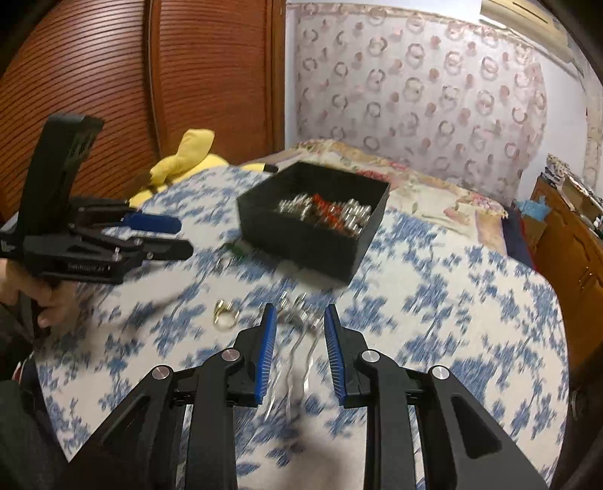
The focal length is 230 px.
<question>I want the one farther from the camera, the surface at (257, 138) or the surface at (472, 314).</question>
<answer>The surface at (257, 138).</answer>
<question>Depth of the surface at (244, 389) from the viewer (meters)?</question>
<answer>0.061 meters.</answer>
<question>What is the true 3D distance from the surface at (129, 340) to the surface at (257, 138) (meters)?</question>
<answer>1.277 meters.</answer>
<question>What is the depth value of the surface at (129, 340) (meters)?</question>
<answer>0.159 meters.</answer>
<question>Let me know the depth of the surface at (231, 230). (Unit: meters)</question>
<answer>0.277 meters.</answer>
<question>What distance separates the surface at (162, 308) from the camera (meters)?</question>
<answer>0.188 meters.</answer>
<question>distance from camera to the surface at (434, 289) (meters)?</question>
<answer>0.204 meters.</answer>
